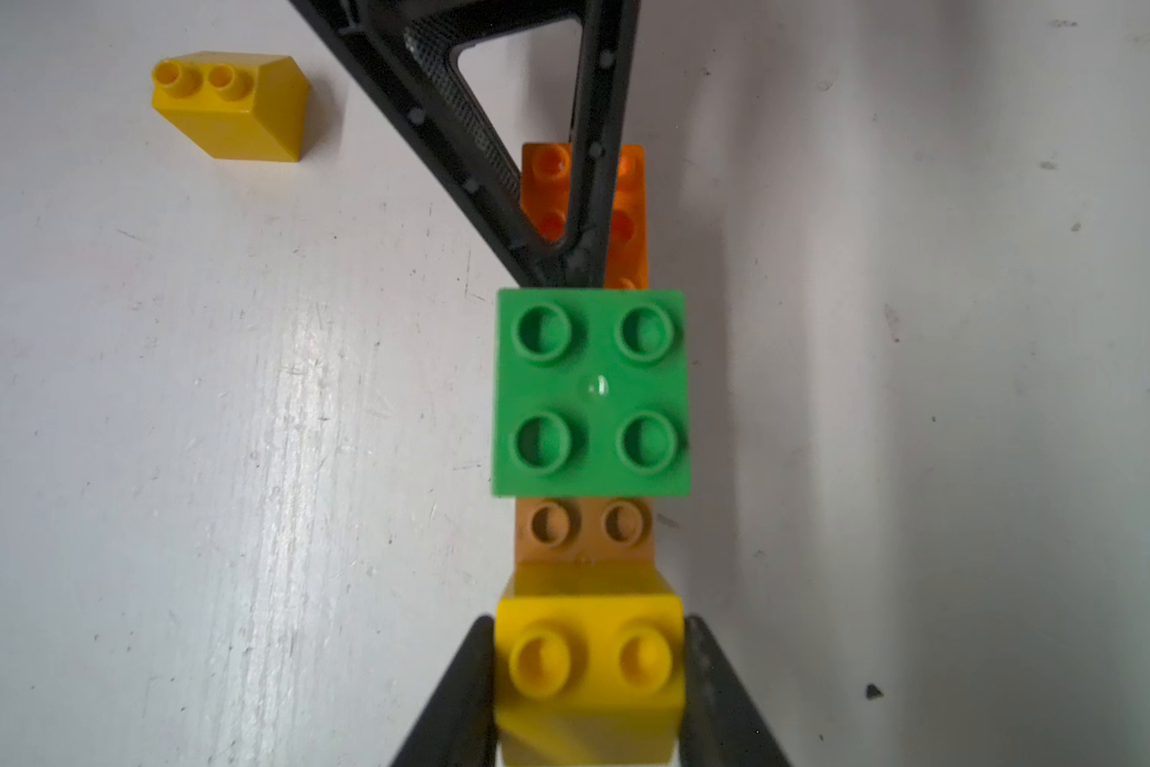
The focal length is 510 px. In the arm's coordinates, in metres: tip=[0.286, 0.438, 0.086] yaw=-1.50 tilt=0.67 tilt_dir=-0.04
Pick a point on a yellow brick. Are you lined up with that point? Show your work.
Yellow brick: at (590, 675)
Going straight down, the gripper lands at: (586, 641)
Offset right in the image ≈ -0.001 m
Offset up in the image ≈ 0.000 m
Image right, in the arm's axes = (cos(yaw), sin(yaw)) = (cos(-1.50), sin(-1.50)) = (0.071, -0.997)
Image up, in the arm's axes = (-sin(yaw), cos(yaw)) = (0.997, 0.071)
Move = offset right × image right + offset up × image up = -0.001 × (0.071, -0.997) + 0.000 × (0.997, 0.071) = (0.000, 0.001) m
New position = tip + move = (0.286, 0.438) + (0.000, 0.001) = (0.286, 0.439) m
Distance to move = √(0.000² + 0.001²) = 0.001 m
Lined up (within 0.02 m)? 0.001 < 0.02, so yes
